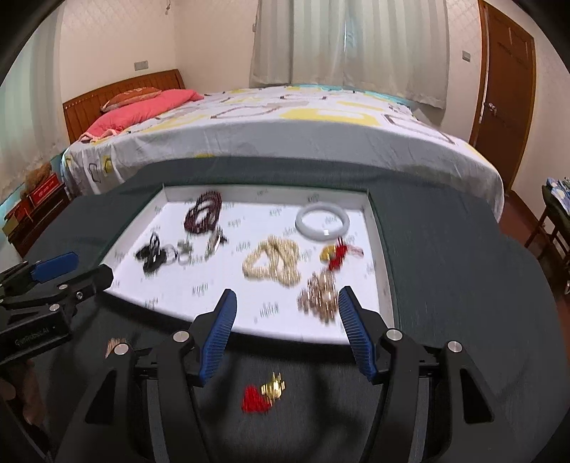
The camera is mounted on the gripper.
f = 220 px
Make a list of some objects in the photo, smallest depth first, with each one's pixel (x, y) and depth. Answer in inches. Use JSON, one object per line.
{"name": "pearl necklace", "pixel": [283, 254], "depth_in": 9.4}
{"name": "white jade bangle", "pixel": [314, 234], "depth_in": 10.0}
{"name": "white tray", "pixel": [249, 214], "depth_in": 11.8}
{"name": "dark red bead bracelet", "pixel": [210, 202], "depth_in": 12.6}
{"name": "bed", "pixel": [311, 122], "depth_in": 17.6}
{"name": "red pillow", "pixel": [127, 97], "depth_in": 35.0}
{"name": "red pillow", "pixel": [182, 93], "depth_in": 47.4}

